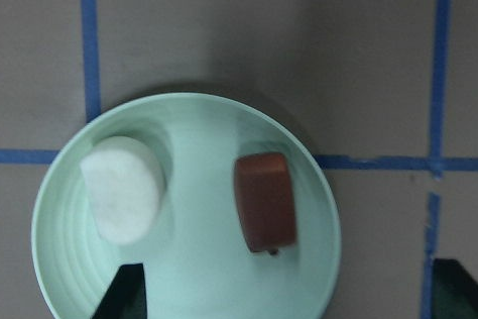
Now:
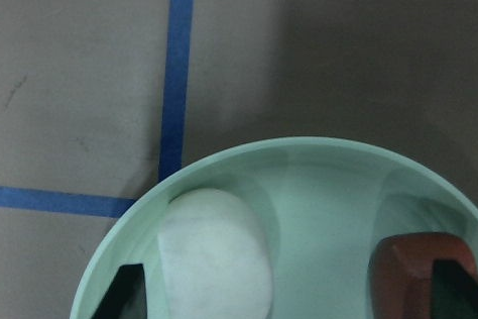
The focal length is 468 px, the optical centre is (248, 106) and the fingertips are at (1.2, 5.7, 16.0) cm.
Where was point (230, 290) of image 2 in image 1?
[130, 195]
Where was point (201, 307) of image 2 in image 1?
[111, 207]
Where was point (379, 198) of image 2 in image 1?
[236, 138]
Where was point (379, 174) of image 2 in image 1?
[231, 120]
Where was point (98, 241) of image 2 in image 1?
[45, 173]
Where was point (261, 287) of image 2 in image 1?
[150, 191]
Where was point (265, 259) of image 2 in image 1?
[151, 173]
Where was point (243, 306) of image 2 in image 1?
[140, 205]
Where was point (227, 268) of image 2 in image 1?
[126, 180]
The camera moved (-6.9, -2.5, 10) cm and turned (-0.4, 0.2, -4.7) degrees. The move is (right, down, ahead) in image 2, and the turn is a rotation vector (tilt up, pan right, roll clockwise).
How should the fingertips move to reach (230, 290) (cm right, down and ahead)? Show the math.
Match in image 1: (130, 195)
Lens distortion: small
With the camera's turn undone = (130, 195) rotated by (0.4, -0.2, 4.7) degrees = (122, 182)
Shift in x = 122 - 230 = -108 px
Pixels from centre = 122 - 248 = -126 px
Depth = (focal length * move right - pixels from centre * move ahead) / shift = (468 * (-6.9) - (-126) * 10) / (-108) = (-3229.2 - (-1260)) / (-108) = -1969.2 / (-108) = 18.2 cm
Right of the camera = (x - centre x) * depth / focal length = (230 - 248) * 18.2 / 468 = -0.7 cm
Down from the camera = (y - centre y) * depth / focal length = (290 - 106) * 18.2 / 468 = 7.2 cm
From the fingertips = (right, down, depth) - fingertips = (-0.7, 7.2, 18.2) - (1.2, 5.7, 16.0) = (-1.9, 1.5, 2.2) cm
Would the fingertips close on that exact spot? no
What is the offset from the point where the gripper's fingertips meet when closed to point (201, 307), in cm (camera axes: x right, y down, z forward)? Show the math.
Match in image 1: (111, 207)
Lens distortion: small
With the camera's turn undone = (111, 207) rotated by (0.4, -0.2, 4.7) degrees = (102, 192)
Shift in y = 192 - 307 = -115 px
Pixels from centre = 192 - 106 = 86 px
Depth = (focal length * move down - pixels from centre * move ahead) / shift = (468 * (-2.5) - 86 * 10) / (-115) = (-1170 - 860) / (-115) = -2030 / (-115) = 17.7 cm
Right of the camera = (x - centre x) * depth / focal length = (201 - 248) * 17.7 / 468 = -1.8 cm
Down from the camera = (y - centre y) * depth / focal length = (307 - 106) * 17.7 / 468 = 7.6 cm
From the fingertips = (right, down, depth) - fingertips = (-1.8, 7.6, 17.7) - (1.2, 5.7, 16.0) = (-3.0, 1.9, 1.7) cm
Would the fingertips close on that exact spot? no
